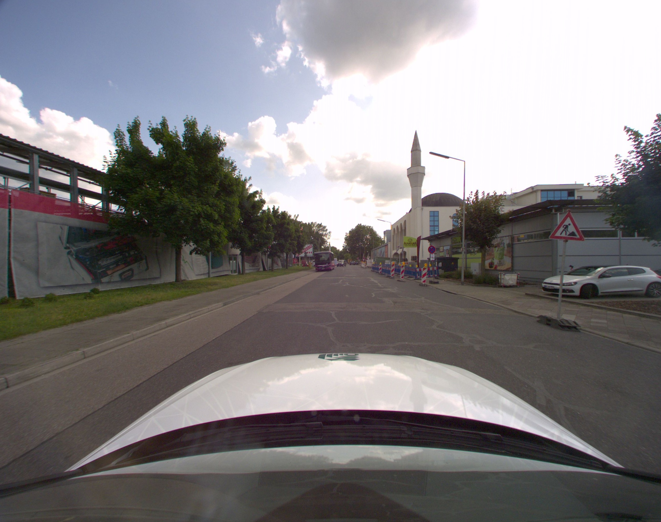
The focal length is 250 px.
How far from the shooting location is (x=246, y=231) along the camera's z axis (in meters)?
21.9

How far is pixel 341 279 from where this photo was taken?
19.7 metres

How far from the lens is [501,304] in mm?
9588

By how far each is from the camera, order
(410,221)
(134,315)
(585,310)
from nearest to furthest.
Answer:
(134,315) < (585,310) < (410,221)

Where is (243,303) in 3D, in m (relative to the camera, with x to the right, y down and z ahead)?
(-3.61, 1.70, 9.72)

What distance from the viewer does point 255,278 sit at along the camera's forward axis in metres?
20.0

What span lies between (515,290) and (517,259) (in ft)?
24.4

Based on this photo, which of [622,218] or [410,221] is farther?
[410,221]

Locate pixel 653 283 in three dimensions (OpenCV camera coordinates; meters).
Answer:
(13.27, 1.00, 10.31)

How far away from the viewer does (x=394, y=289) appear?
1366 cm

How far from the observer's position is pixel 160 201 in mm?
12419

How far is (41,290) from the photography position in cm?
966

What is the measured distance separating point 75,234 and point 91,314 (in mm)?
6630

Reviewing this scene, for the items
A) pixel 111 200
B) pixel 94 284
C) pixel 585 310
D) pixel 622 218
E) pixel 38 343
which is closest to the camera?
pixel 38 343

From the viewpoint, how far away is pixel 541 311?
26.8 feet

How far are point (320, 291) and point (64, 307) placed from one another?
9194 mm

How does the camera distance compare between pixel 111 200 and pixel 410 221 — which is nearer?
pixel 111 200

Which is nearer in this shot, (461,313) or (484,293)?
(461,313)

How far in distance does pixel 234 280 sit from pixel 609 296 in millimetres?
20963

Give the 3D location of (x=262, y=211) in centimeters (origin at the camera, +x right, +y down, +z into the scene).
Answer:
(-733, -478, 2491)

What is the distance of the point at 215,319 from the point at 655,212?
1461cm

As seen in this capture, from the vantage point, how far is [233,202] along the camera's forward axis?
14.5m

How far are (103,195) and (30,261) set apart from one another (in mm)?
5333
